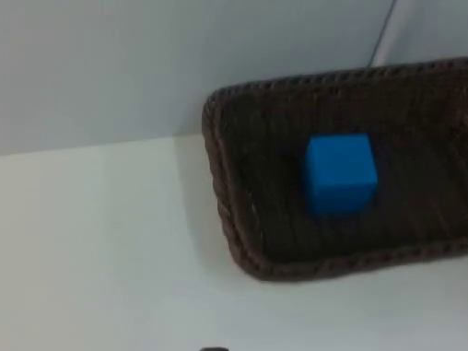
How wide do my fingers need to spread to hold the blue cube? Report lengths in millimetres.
61 millimetres.
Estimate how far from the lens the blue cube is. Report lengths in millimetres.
461 millimetres.
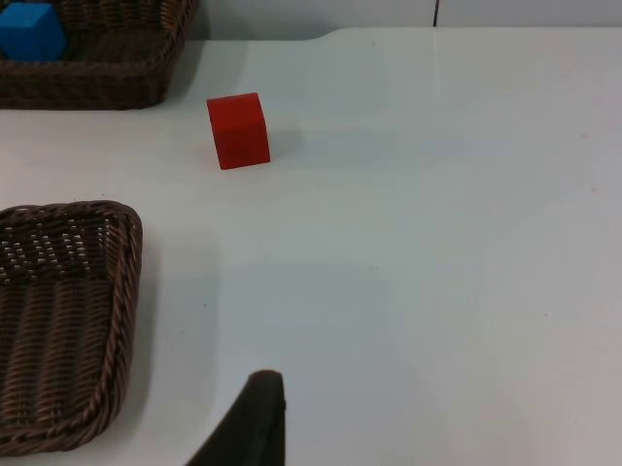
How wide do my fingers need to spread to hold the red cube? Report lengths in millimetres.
48 millimetres.
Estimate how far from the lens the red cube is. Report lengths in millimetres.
533 millimetres.
